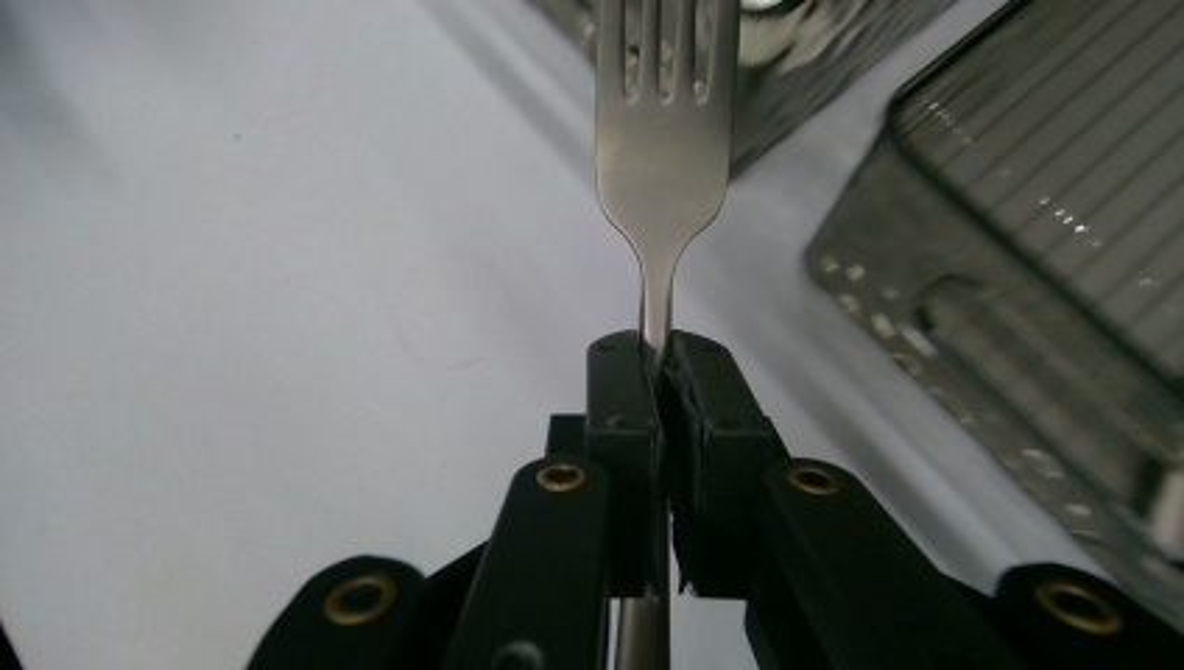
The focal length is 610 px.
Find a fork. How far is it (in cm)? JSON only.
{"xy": [663, 113], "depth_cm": 10.6}
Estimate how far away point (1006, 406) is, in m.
0.15
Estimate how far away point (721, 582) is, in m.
0.07
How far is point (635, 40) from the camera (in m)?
0.11
